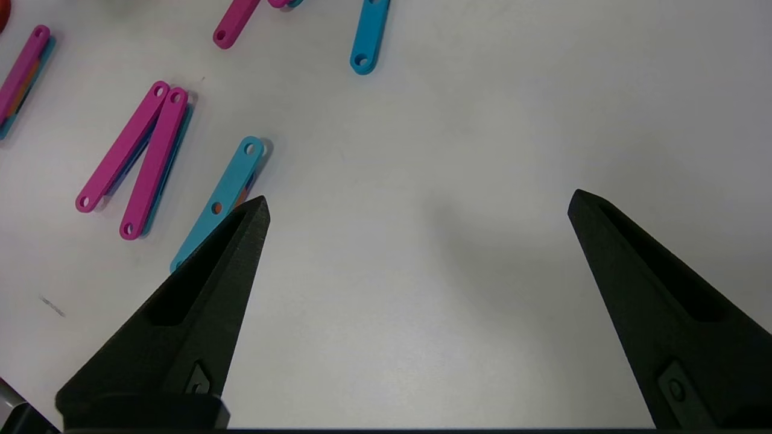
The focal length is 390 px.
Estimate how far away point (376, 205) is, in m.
0.265
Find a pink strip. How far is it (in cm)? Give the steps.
Pixel: (175, 103)
Edges: (127, 239), (180, 88)
Span in pixels = √((180 - 127)² + (239 - 88)²) = 160 px
Actual span ≈ 12.8 cm
Depth = focal length × actual span / span in pixels = 390 × 12.8 / 160 = 31.2 cm
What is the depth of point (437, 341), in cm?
23.8
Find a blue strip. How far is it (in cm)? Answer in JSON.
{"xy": [237, 178], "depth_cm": 28.7}
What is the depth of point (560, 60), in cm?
25.1
